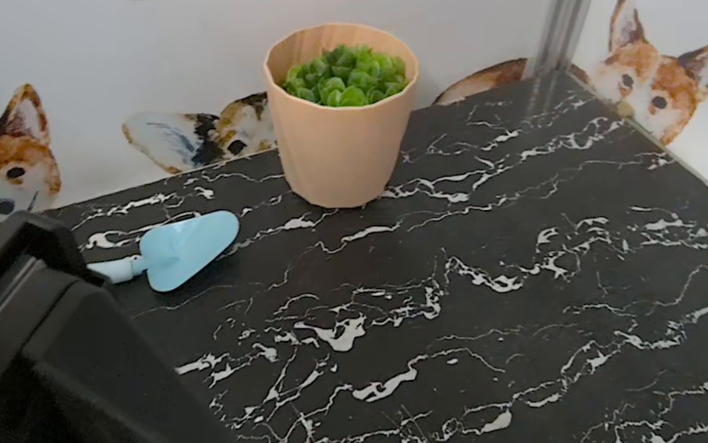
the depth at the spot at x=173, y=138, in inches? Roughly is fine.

About 25 in

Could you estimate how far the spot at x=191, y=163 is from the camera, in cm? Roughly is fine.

About 66 cm

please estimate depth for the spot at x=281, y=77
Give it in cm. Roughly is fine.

About 54 cm

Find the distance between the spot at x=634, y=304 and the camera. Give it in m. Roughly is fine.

About 0.50 m

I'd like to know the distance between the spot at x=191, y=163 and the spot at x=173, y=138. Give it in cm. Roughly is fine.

About 4 cm

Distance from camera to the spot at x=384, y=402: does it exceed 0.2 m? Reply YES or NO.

YES

